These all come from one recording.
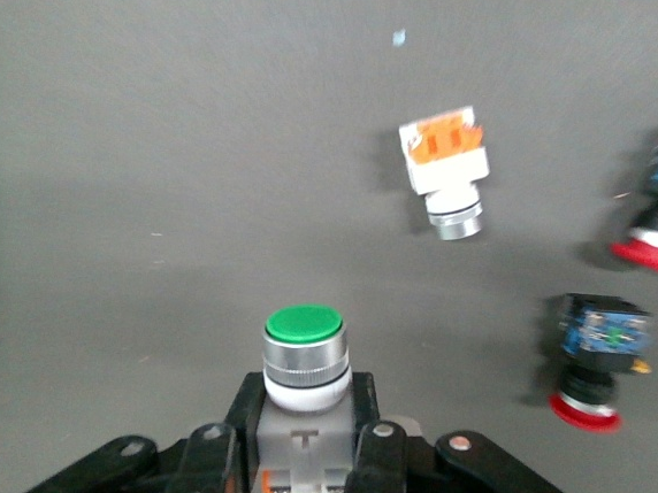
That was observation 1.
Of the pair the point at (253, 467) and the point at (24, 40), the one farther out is the point at (24, 40).
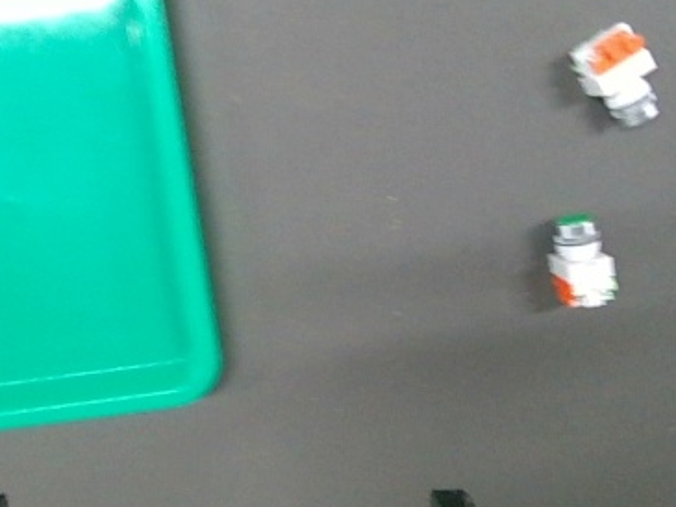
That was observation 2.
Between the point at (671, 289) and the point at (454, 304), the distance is 0.16 m.
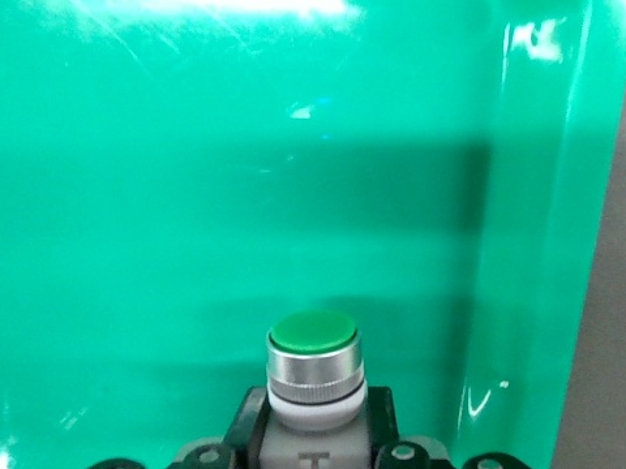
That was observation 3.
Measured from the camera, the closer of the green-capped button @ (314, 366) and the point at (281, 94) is the green-capped button @ (314, 366).
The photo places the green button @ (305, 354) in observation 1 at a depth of 0.13 m.
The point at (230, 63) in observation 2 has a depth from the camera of 0.49 m.
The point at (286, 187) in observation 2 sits 0.51 m from the camera.
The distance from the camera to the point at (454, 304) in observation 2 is 0.55 m.
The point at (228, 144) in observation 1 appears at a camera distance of 0.25 m.
